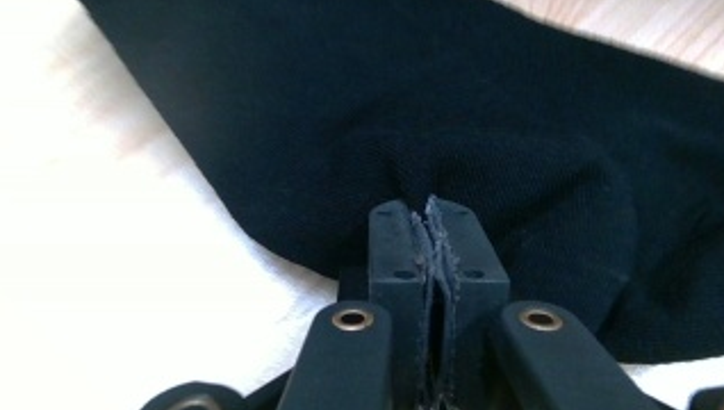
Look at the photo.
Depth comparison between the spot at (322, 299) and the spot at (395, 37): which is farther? The spot at (395, 37).
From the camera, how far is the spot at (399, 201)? 0.111 m.
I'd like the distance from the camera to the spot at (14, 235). 0.134 m.
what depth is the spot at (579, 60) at 0.139 m.
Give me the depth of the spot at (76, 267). 0.129 m.
